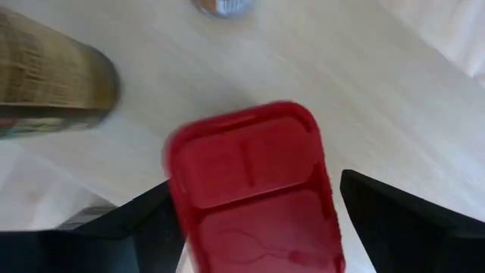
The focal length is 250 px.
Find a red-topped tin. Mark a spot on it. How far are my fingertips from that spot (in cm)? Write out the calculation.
Where the fingertips would meet: at (271, 179), depth ≈ 10.9 cm
Red-topped tin: at (250, 182), depth ≈ 7.1 cm
Forward = object depth − fingertip depth = 7.1 − 10.9 = -3.8 cm
Right of the fingertips ≈ -1.0 cm
Down from the fingertips ≈ -0.6 cm
Total distance = √(forward² + right² + down²) = √((-3.8)² + (-1.0)² + (-0.6)²) = 4.0 cm
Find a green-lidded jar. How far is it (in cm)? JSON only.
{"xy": [59, 91], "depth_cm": 9.8}
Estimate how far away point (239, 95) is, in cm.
15.0
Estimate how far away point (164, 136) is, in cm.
14.9
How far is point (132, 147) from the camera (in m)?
0.148
